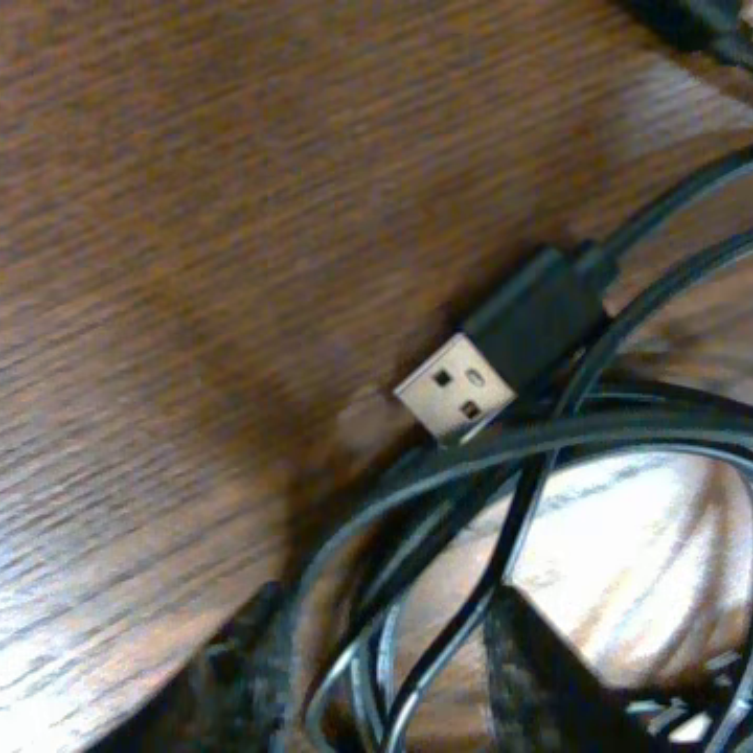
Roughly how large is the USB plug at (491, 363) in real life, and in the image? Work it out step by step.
Physical span ~ 3.5 cm
Edge pixels: (426, 425), (601, 260)
Span in pixels = sqrt((601 - 426)**2 + (425 - 260)**2) = 241 px
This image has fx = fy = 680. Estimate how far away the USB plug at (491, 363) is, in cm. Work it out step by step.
Depth = focal length * physical span / span in pixels = 680 * 3.5 / 241 = 9.9 cm
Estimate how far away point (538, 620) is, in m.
0.080
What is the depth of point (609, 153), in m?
0.096
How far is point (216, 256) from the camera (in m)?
0.084
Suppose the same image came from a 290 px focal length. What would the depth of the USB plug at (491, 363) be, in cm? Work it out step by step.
Depth = focal length * physical span / span in pixels = 290 * 3.5 / 241 = 4.2 cm
